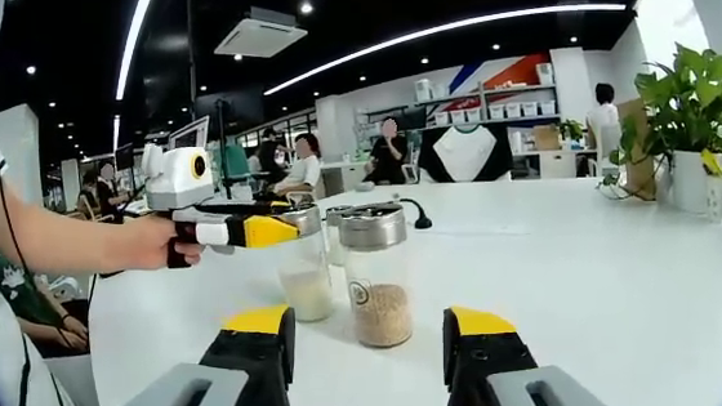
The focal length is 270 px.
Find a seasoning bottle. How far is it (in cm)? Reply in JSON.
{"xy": [373, 230], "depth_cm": 19.2}
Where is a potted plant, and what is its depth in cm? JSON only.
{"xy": [570, 129], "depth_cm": 237.8}
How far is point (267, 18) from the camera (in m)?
2.516
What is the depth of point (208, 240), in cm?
21.7
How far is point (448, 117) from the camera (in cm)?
505.8
